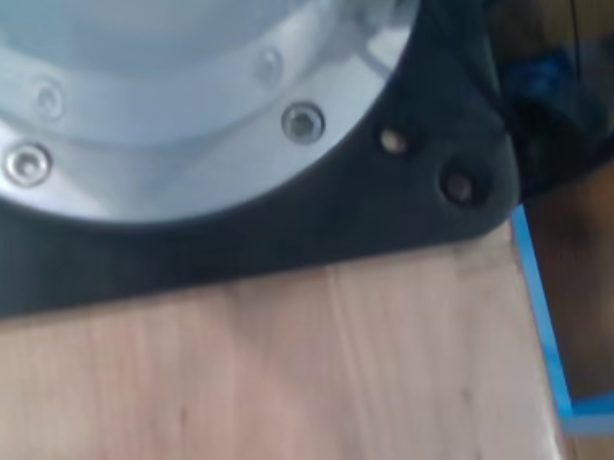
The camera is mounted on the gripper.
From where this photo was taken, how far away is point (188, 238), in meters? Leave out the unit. 0.189
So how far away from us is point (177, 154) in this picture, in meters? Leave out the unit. 0.166
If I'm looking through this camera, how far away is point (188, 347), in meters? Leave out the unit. 0.203
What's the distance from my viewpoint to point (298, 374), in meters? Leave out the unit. 0.205
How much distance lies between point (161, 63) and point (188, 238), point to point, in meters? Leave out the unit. 0.065
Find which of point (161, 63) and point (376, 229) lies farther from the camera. point (376, 229)
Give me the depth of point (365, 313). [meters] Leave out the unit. 0.210
